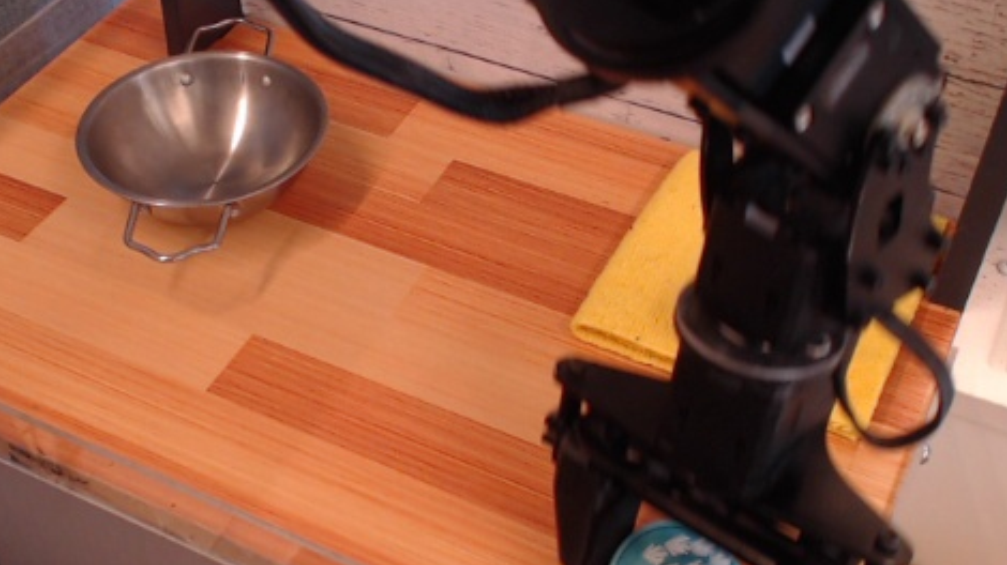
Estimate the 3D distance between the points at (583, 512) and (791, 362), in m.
0.089
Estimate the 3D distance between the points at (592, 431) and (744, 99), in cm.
14.6
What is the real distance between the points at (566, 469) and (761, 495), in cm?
5.6
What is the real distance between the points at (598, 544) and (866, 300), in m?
0.122
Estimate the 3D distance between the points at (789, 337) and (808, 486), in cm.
5.7
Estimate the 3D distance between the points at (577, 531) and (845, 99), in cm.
16.7
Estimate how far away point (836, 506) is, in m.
0.324
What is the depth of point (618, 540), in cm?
38.7
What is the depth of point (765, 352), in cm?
29.6
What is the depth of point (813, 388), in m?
0.320
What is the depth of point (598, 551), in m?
0.377
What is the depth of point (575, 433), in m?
0.359
